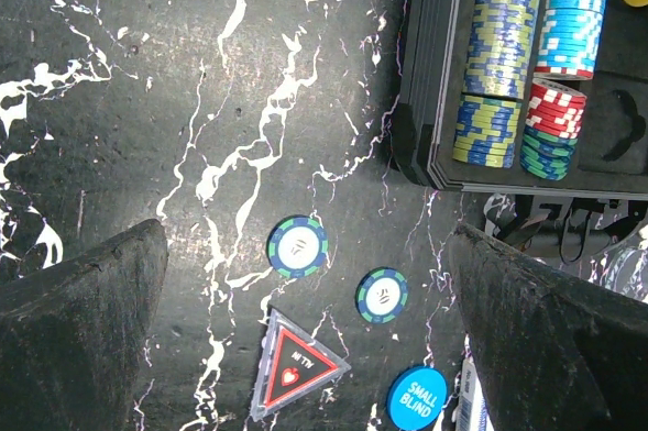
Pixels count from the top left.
Please report the distance between the fingertips and the red triangle at (297, 376). Tell me briefly.
Answer: The gap from the gripper tips to the red triangle at (297, 376) is around 19.2 centimetres.
The distance from the gripper fingertips to the blue button at (417, 389) is what? Tell me briefly.
Answer: The blue button at (417, 389) lies roughly 26.1 centimetres from the fingertips.
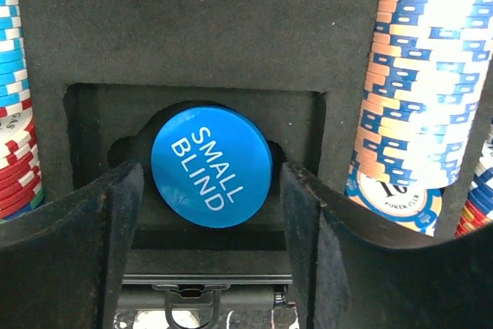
Please report the distance between the fingertips and the blue button at (210, 153). Tell me briefly.
Answer: The gap from the gripper tips to the blue button at (210, 153) is around 1.9 centimetres.
